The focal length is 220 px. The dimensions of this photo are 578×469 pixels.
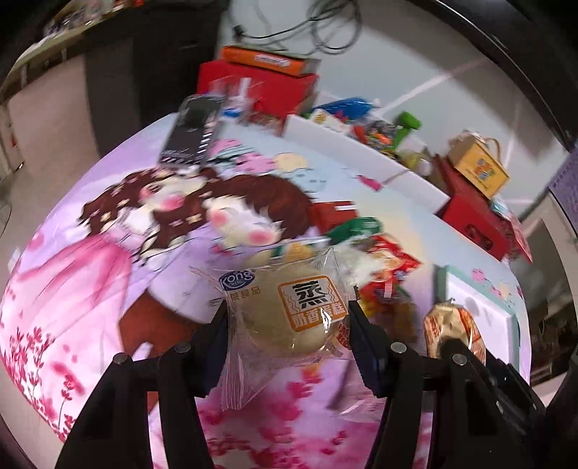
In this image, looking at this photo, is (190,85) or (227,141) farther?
(190,85)

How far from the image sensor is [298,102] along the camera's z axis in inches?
18.47

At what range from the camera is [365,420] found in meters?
0.16

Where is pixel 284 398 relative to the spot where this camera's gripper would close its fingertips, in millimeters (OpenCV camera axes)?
(-2, 103, 39)

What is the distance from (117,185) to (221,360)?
296 millimetres

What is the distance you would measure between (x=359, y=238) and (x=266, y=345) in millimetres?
174

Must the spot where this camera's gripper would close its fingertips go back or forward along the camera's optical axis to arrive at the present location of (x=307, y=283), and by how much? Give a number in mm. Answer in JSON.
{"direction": "back", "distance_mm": 26}

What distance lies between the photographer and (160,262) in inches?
8.26

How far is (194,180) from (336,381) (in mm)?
299

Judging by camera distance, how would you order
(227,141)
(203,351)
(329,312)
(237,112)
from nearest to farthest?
(203,351) < (329,312) < (227,141) < (237,112)

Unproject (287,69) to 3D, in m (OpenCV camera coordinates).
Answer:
(-0.002, -0.442, 0.417)

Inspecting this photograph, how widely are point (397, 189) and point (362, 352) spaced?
17.85 inches

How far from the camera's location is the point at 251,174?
317mm

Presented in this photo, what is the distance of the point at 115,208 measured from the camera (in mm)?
220

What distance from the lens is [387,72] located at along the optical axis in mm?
463

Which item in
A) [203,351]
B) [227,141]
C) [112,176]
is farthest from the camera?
[227,141]

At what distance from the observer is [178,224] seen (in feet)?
0.78

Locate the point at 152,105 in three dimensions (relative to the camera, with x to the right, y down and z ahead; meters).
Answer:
(-0.340, -0.361, 0.397)

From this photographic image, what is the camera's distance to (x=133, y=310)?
0.572 ft

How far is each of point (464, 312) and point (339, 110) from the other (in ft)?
1.92

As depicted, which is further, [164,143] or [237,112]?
[237,112]

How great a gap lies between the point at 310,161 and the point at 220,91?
0.28 m

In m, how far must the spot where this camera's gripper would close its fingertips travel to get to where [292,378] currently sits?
0.10

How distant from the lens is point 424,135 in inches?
22.30

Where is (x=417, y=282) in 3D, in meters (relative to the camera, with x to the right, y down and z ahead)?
(0.193, 0.051, 0.289)

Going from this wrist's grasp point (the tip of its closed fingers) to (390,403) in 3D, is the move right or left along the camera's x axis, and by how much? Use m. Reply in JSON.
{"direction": "right", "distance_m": 0.029}

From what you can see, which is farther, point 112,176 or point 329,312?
point 112,176
